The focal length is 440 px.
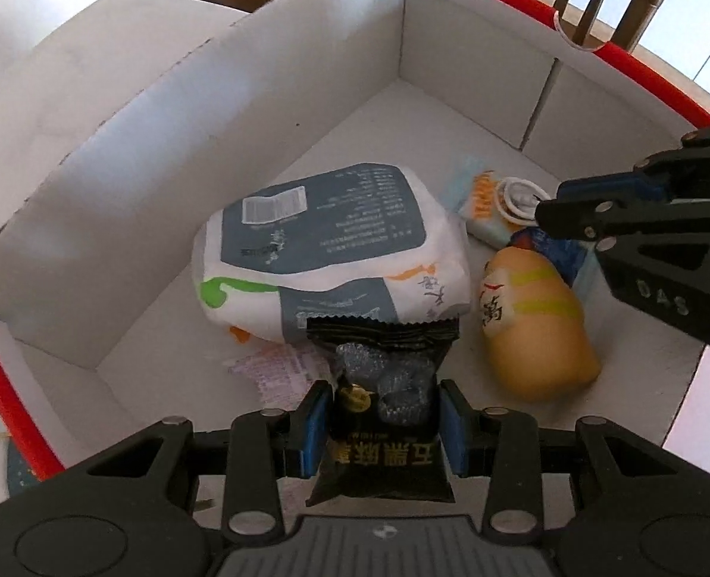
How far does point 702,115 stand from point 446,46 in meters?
0.151

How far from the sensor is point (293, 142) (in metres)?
0.249

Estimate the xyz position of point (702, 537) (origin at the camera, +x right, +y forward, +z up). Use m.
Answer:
(0.051, 0.044, -0.038)

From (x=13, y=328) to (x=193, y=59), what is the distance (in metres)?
0.135

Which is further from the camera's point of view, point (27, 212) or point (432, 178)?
point (432, 178)

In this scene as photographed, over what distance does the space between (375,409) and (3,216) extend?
0.316m

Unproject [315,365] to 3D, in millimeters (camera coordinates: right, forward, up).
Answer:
(-16, 173, -30)

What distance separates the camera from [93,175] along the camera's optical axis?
15.1cm

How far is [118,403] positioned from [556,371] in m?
0.212

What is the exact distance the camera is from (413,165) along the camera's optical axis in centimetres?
26.0

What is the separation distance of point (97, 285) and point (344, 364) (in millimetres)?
128

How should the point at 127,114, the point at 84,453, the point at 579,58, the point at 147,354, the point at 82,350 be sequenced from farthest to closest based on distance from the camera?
the point at 147,354 > the point at 82,350 > the point at 579,58 > the point at 127,114 > the point at 84,453

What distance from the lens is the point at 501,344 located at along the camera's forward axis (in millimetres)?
181

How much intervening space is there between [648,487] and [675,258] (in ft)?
0.225

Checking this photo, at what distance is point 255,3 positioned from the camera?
59.08 inches

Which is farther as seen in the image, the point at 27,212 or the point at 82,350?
the point at 82,350

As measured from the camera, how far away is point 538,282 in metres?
0.185

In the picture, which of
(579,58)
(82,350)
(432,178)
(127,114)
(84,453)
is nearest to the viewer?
(84,453)

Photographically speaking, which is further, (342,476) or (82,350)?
(82,350)

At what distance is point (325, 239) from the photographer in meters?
0.196

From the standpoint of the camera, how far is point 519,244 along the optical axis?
211 mm

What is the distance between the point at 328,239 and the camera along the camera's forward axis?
196mm

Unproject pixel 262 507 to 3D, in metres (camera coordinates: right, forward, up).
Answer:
(-0.015, 0.066, -0.035)
